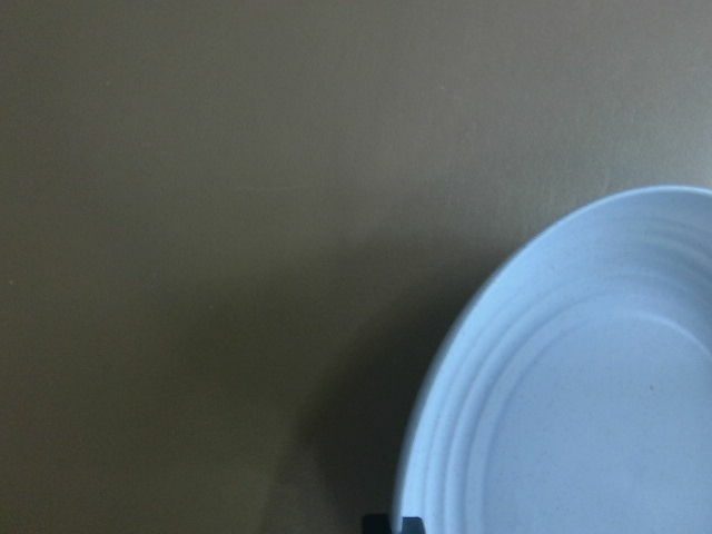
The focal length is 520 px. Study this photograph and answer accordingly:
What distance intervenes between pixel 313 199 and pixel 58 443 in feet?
0.373

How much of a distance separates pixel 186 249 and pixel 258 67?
7.0 centimetres

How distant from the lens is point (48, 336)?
0.531 ft

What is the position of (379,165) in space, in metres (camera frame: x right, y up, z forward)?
(0.009, 0.039, 0.193)

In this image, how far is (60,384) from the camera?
16.2 centimetres

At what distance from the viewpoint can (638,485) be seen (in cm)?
20.6

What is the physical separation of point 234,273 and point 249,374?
35mm

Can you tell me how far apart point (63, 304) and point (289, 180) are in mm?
84

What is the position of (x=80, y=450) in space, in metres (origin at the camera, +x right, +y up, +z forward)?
(-0.087, -0.057, 0.162)

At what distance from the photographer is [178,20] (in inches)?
6.98

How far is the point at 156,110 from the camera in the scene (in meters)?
0.174

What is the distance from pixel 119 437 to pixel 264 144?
0.109 m

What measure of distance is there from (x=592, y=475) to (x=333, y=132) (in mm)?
164

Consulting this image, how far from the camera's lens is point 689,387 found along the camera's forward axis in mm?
217

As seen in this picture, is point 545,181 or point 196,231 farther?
point 545,181

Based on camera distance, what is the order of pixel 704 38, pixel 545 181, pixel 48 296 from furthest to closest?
pixel 704 38
pixel 545 181
pixel 48 296

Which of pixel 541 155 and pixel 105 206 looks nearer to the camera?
pixel 105 206

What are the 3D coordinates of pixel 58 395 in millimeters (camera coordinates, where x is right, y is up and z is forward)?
(-93, -39, 162)

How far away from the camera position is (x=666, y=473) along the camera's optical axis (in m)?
0.211

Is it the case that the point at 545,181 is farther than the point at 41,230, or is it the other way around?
the point at 545,181

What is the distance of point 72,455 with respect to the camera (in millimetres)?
162

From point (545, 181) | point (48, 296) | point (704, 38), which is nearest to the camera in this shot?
point (48, 296)

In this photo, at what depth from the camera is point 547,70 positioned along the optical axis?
21.5cm
